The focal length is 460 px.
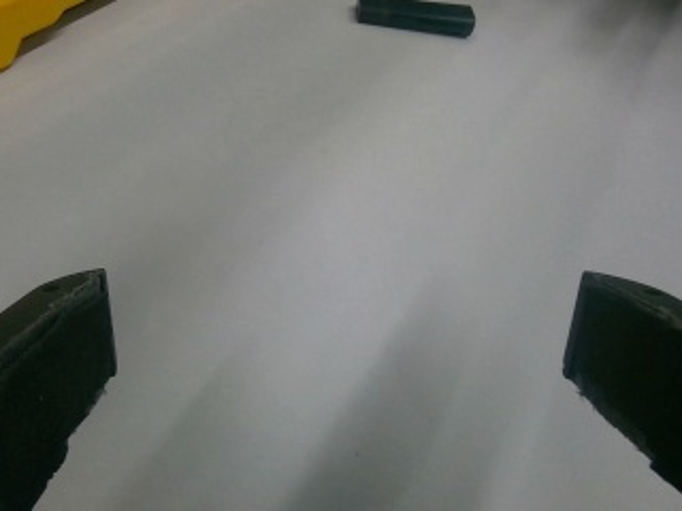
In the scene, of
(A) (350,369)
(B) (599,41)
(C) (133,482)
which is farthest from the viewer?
(B) (599,41)

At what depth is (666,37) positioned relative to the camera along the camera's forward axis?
11.94 inches

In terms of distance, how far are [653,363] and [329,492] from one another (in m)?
0.084

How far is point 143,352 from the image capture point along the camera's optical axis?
13.1cm

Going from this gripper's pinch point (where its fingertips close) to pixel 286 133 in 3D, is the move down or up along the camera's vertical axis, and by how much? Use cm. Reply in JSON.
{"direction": "up", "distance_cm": 5.9}

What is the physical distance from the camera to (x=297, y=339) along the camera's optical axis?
0.144 meters

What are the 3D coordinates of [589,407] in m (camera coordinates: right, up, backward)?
(0.078, -0.048, -0.153)

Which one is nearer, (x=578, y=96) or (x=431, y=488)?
(x=431, y=488)

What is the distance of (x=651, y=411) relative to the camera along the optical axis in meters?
0.075

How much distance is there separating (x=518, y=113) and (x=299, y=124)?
0.110 metres

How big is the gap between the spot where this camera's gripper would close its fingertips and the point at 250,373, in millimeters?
43

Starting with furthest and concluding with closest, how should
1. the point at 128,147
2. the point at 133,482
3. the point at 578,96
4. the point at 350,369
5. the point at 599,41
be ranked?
1. the point at 599,41
2. the point at 578,96
3. the point at 128,147
4. the point at 350,369
5. the point at 133,482

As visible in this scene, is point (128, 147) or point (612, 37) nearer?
point (128, 147)

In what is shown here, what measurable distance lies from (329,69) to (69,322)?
7.29 inches

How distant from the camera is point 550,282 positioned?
0.584 feet

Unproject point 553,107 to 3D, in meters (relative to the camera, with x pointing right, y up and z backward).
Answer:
(0.105, 0.074, -0.240)

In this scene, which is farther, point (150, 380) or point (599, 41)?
point (599, 41)

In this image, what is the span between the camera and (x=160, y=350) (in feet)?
0.434

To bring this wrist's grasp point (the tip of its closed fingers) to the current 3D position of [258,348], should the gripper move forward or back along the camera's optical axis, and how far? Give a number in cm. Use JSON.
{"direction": "forward", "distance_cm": 2.6}

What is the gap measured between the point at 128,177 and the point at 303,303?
80 mm

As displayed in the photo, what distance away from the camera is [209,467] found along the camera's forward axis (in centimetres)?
11.9

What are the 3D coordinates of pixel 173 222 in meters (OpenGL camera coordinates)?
(-0.058, 0.012, -0.157)

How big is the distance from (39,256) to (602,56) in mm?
302

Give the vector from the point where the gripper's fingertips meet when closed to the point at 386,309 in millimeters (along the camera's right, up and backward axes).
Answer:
(16, -11, -43)

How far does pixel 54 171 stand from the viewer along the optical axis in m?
0.157

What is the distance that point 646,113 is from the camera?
0.252 m

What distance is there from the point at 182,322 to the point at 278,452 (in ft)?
0.157
